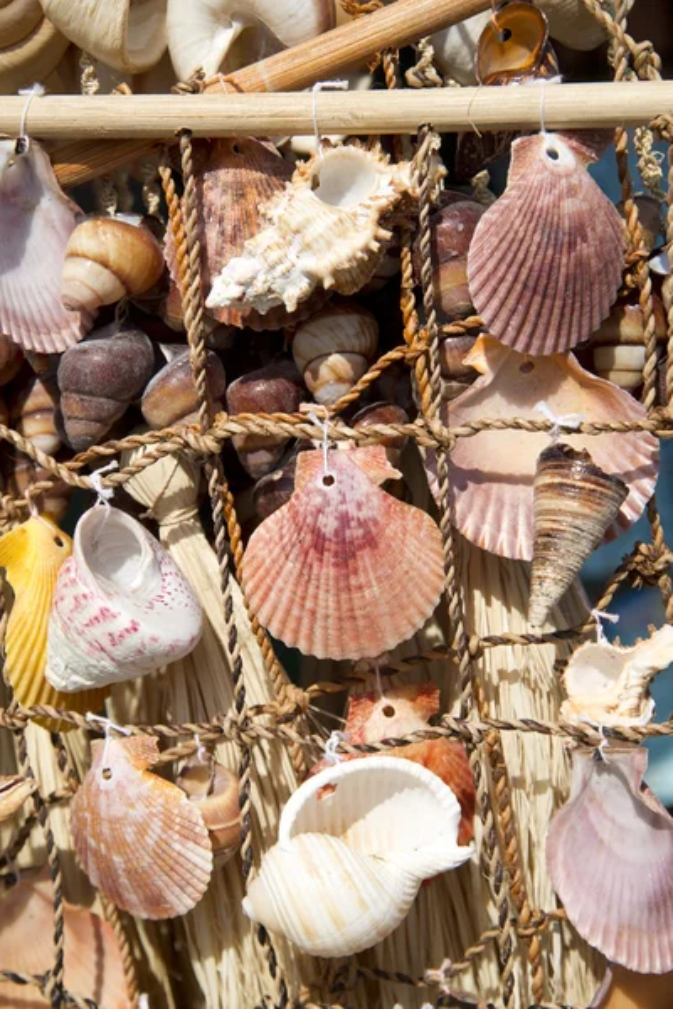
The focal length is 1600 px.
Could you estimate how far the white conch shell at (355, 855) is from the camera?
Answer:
About 42.9 centimetres.
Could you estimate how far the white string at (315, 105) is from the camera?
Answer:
About 43.8 centimetres.
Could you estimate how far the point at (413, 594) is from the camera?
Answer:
About 44.1 centimetres.
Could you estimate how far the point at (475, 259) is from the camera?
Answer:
About 44.0 centimetres.
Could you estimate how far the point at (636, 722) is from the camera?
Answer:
About 42.9 centimetres.
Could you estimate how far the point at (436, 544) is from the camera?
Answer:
About 44.3 centimetres.
